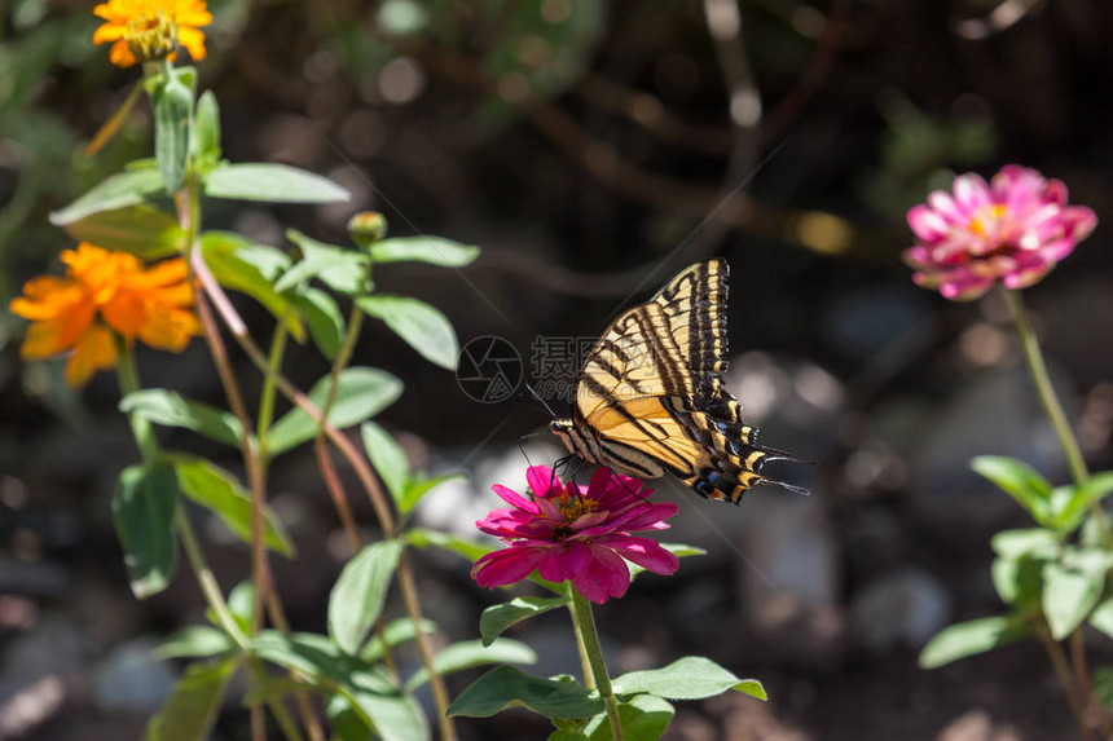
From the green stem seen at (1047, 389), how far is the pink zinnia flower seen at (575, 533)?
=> around 0.169 m
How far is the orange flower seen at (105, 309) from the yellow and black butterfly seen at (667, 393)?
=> around 0.162 m
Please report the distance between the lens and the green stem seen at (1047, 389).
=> around 0.466 m
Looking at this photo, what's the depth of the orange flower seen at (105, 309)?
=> around 0.467 m
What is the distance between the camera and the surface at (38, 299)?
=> around 0.475 m
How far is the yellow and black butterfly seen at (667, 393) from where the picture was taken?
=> around 0.415 m
